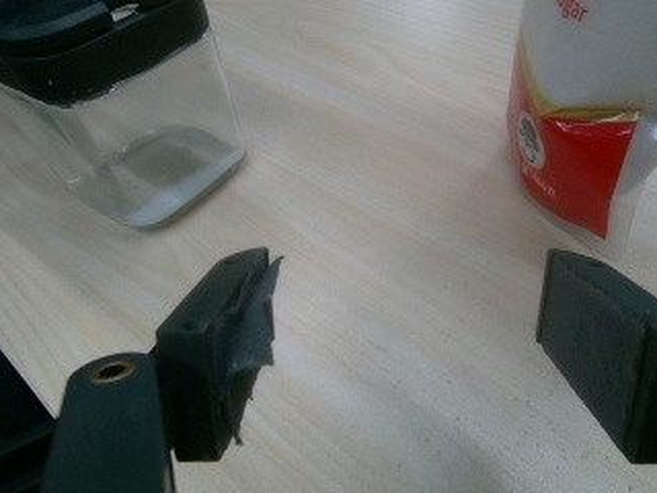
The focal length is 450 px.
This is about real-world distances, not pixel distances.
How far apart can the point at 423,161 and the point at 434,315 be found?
0.293ft

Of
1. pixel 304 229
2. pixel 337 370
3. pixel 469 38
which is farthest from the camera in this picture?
pixel 469 38

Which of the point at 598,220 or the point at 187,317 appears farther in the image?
the point at 598,220

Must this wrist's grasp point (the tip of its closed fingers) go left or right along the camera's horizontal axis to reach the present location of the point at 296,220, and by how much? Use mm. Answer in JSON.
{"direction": "left", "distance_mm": 32}

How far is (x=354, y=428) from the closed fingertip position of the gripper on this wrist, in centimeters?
6.6

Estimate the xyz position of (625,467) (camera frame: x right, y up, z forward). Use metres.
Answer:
(0.091, -0.068, 0.129)

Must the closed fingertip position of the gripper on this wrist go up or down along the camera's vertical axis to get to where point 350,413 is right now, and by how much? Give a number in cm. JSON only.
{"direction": "down", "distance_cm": 5.0}

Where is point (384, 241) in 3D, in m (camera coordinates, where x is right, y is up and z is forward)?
(0.025, 0.002, 0.195)

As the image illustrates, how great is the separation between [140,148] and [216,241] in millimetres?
50

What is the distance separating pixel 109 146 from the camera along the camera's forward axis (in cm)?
17.9

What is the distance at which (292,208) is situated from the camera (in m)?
0.214

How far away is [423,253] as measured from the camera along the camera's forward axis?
0.189 meters

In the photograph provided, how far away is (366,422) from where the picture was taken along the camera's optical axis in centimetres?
14.9

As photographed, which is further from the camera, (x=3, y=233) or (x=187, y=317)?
(x=3, y=233)

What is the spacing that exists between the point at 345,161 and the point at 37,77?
0.131m

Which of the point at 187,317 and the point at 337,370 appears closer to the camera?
the point at 187,317

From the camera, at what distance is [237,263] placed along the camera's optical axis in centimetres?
9.1

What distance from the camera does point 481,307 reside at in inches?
6.65

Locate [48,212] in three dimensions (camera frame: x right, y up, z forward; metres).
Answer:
(-0.140, 0.017, 0.235)

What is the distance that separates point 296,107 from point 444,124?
8.7 centimetres

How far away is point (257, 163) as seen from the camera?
0.780 feet

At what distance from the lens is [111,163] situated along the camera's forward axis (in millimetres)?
184

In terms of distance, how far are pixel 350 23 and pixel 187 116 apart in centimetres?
18.4

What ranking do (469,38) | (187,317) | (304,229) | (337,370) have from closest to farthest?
(187,317)
(337,370)
(304,229)
(469,38)

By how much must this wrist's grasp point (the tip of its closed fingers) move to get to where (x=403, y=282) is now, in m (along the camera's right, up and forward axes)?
(0.013, -0.008, 0.069)

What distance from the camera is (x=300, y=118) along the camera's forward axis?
258 millimetres

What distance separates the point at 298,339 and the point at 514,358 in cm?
7.9
